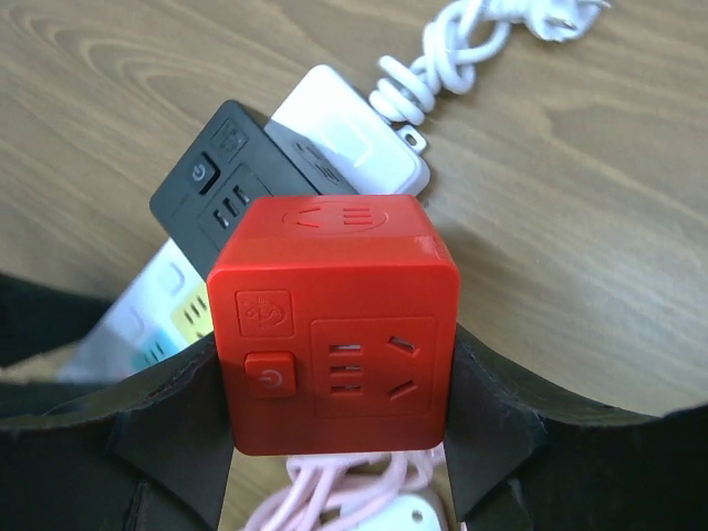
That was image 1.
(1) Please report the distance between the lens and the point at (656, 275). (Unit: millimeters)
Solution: 195
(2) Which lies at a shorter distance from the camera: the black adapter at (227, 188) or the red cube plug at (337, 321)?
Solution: red cube plug
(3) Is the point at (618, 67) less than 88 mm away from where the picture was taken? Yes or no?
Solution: no
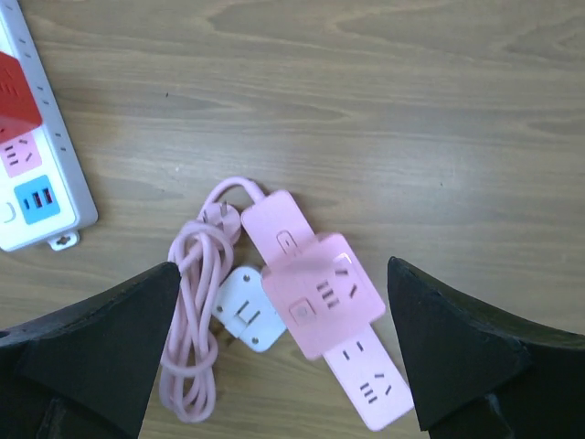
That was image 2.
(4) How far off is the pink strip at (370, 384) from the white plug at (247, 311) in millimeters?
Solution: 114
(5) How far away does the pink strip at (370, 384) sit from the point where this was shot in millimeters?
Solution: 282
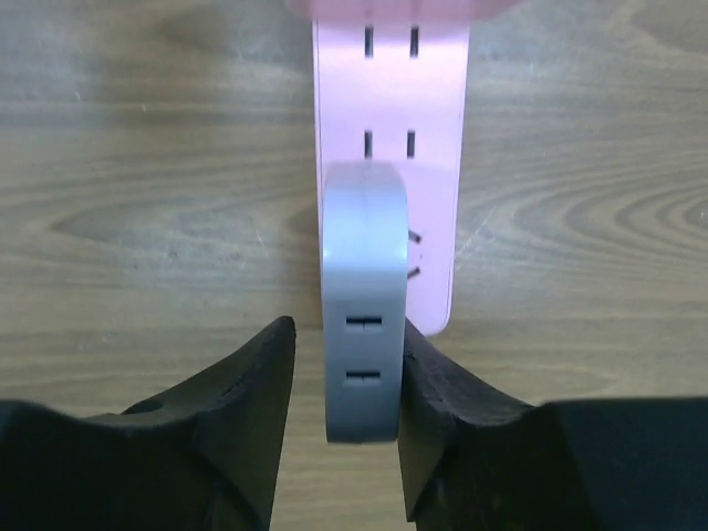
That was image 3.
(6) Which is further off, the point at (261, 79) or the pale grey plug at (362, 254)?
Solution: point at (261, 79)
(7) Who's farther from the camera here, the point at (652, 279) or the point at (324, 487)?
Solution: point at (324, 487)
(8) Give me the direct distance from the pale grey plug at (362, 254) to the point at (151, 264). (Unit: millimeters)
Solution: 118
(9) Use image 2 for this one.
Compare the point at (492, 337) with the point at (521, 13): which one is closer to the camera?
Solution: point at (492, 337)
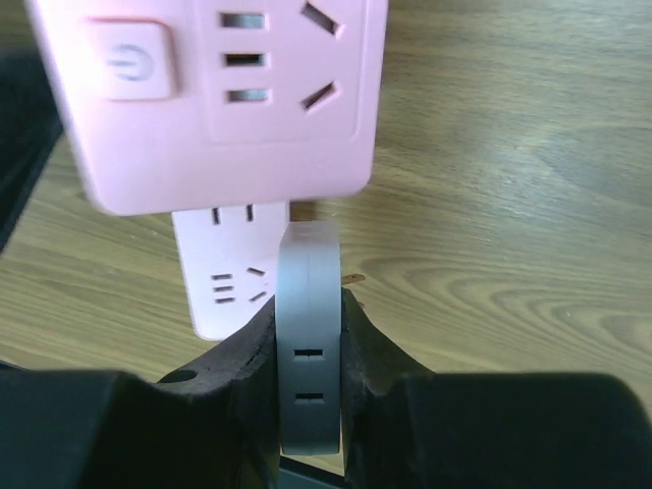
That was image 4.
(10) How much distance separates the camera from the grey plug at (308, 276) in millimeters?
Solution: 103
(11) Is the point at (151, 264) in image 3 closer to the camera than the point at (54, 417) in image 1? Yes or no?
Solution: no
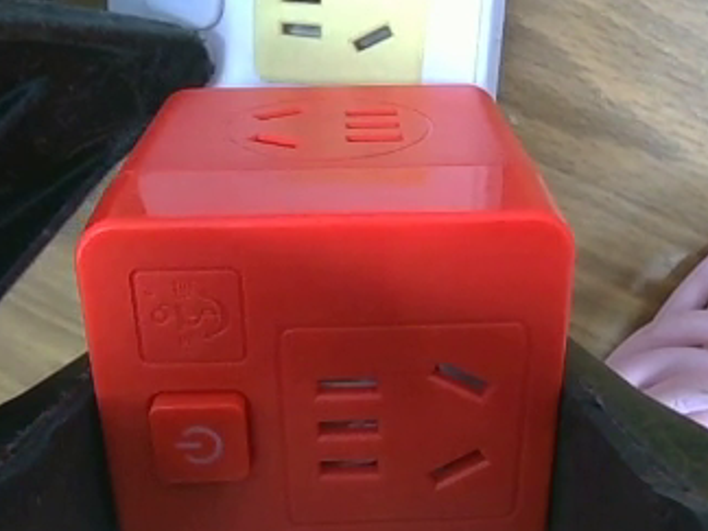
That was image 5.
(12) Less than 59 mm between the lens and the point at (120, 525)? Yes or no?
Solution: no
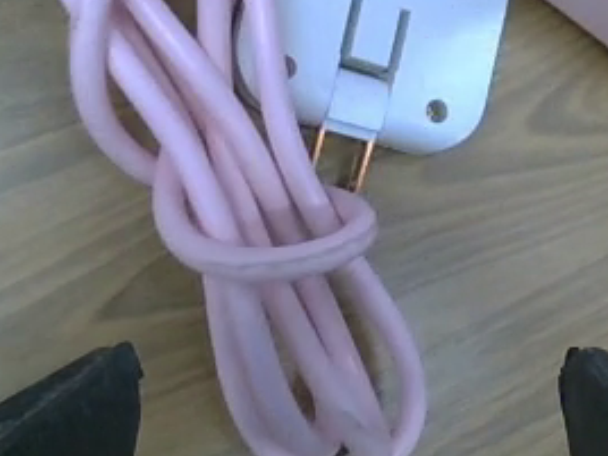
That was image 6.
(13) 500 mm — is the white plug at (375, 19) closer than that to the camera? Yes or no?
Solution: yes
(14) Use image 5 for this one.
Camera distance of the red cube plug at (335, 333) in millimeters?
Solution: 106
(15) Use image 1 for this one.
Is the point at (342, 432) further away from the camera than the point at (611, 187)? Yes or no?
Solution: no
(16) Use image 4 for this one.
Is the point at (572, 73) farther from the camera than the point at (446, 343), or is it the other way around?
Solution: point at (446, 343)
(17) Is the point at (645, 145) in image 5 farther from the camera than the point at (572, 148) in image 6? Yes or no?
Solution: no
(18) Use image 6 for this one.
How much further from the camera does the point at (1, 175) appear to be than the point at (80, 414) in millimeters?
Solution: 91
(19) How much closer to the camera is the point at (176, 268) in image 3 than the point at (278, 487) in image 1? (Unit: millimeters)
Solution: 94
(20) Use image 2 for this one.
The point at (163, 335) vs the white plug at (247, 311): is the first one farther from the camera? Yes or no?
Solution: no
